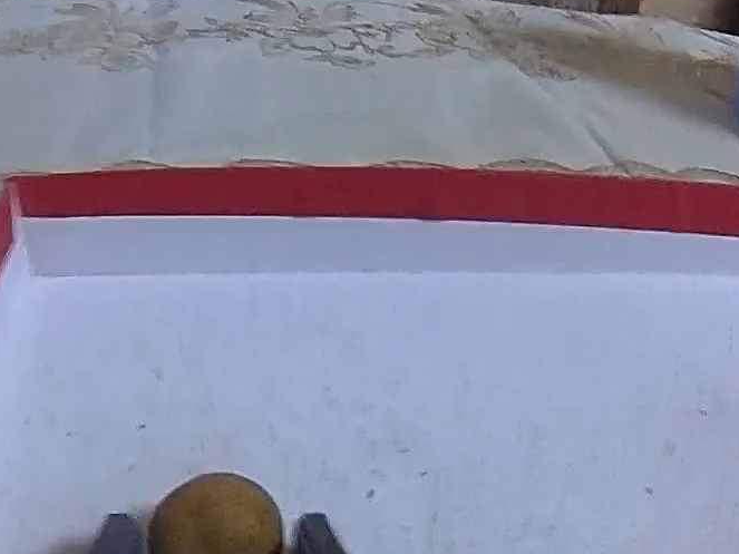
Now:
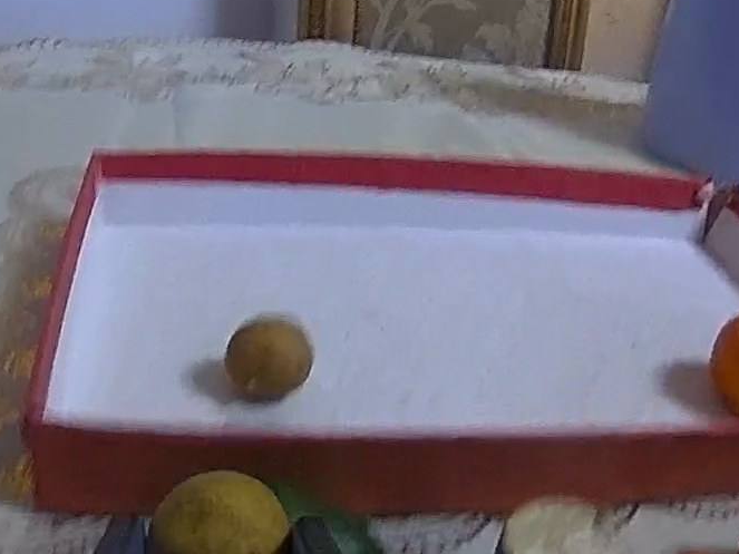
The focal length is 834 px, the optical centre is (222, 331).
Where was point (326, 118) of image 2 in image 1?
[349, 87]
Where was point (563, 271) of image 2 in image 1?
[674, 341]
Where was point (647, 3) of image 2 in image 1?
out of view
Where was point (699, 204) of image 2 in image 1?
out of view
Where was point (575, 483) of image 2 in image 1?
out of view
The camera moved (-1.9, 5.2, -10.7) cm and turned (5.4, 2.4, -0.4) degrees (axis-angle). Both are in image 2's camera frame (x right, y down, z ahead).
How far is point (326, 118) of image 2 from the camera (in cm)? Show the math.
Same point in image 1: (349, 87)
Lens distortion: too large to triangulate
Depth ≈ 50.6 cm
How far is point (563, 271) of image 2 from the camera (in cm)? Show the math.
Same point in image 1: (674, 341)
Lens distortion: too large to triangulate
Depth ≈ 34.1 cm
